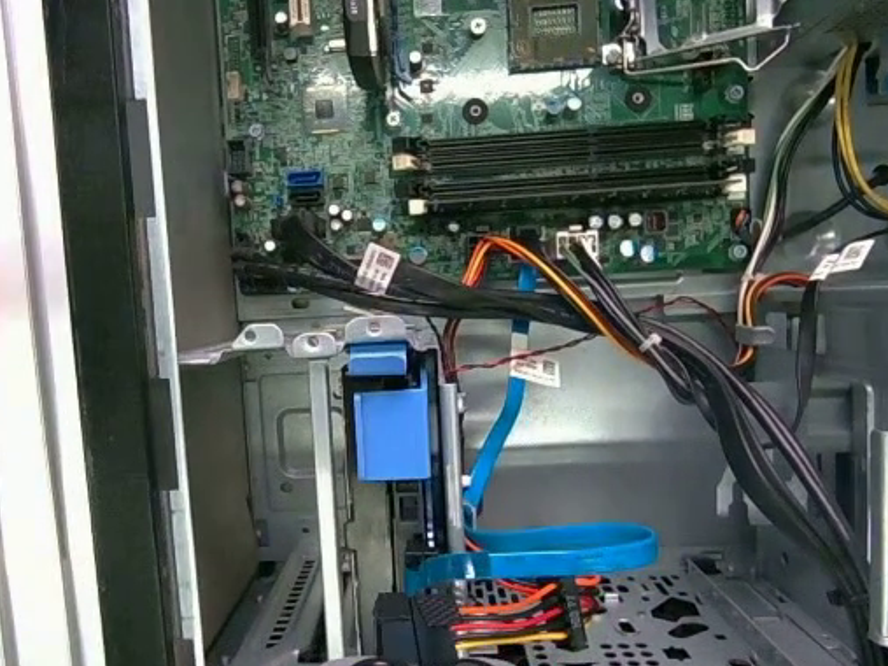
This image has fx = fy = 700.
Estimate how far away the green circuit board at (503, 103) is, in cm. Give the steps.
True size ~ 24.6 cm
Edge pixels: (223, 103), (747, 103)
Size in the image = 747 - 223 = 524 px
Distance from the camera = focal length * true size / size in the image = 700 * 24.6 / 524 = 32.9 cm
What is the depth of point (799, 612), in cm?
29.5
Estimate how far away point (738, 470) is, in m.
0.238
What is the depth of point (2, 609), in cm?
39.0
